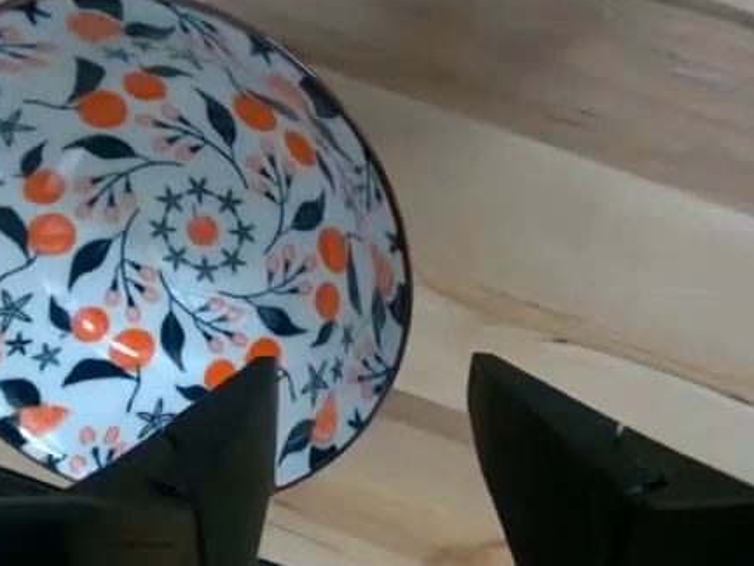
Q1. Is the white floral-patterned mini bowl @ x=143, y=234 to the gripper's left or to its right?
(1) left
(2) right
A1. 1

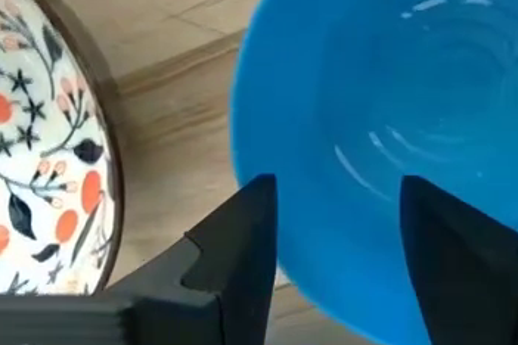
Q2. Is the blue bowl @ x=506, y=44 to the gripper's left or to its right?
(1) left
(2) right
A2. 2

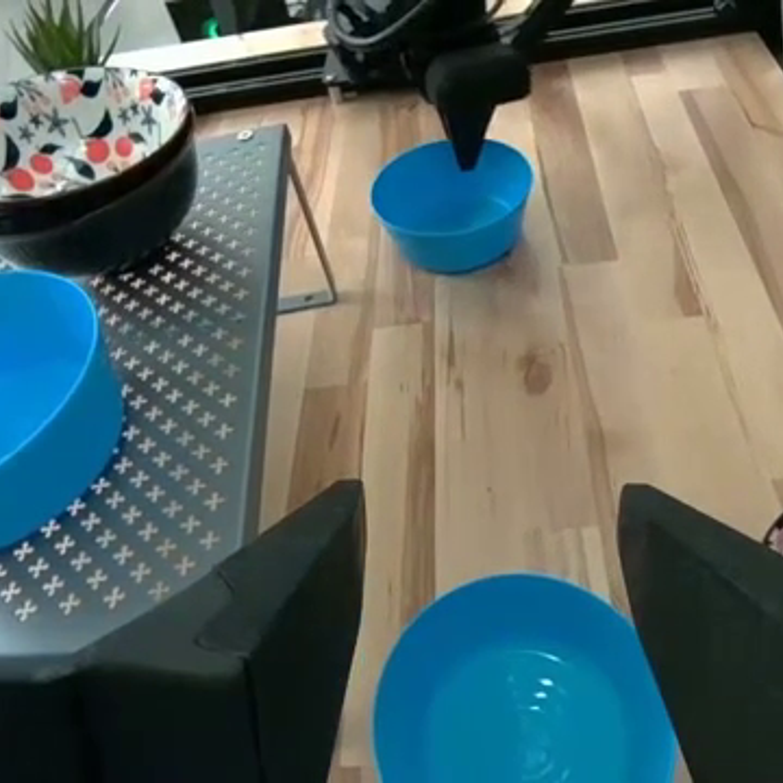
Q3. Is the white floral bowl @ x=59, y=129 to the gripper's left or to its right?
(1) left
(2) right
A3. 1

